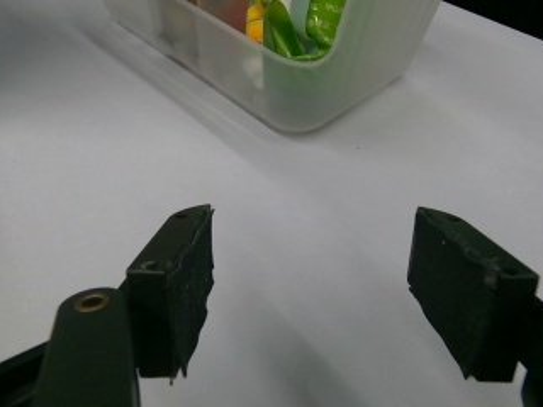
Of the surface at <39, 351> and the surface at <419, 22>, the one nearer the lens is the surface at <39, 351>.
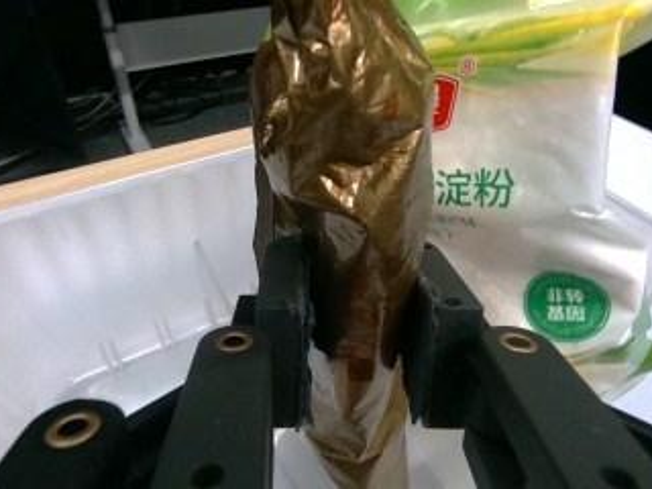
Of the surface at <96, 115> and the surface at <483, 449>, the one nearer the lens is the surface at <483, 449>.
